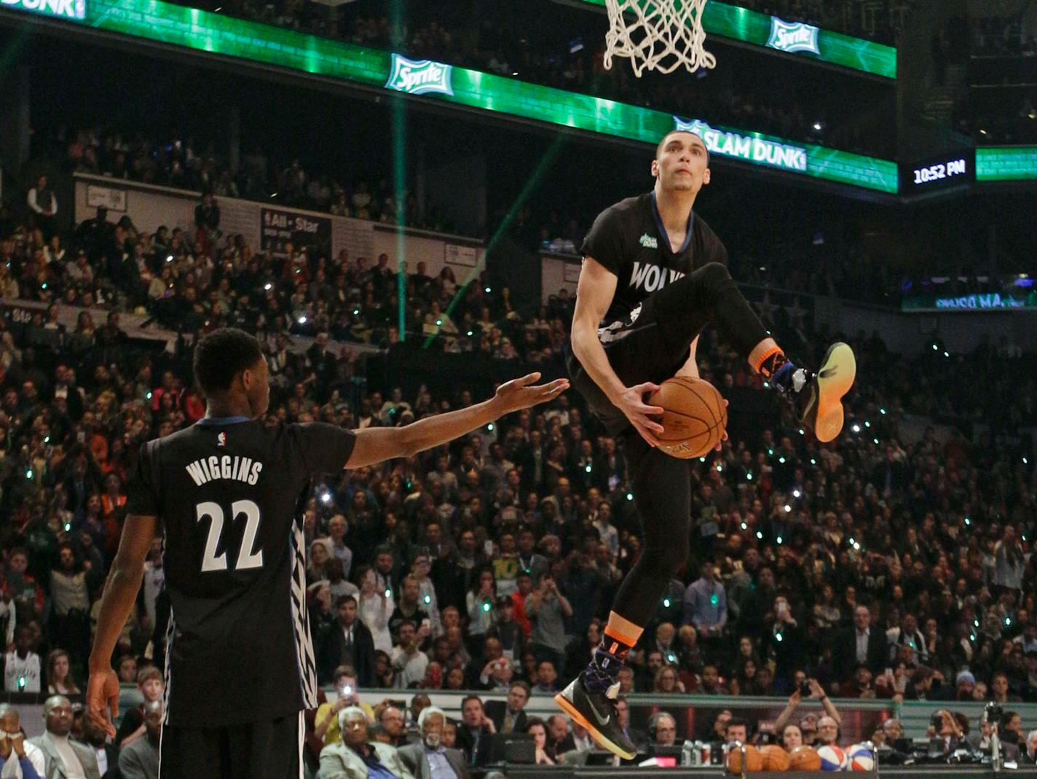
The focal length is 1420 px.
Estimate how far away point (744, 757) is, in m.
11.414
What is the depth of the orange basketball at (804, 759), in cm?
1168.8
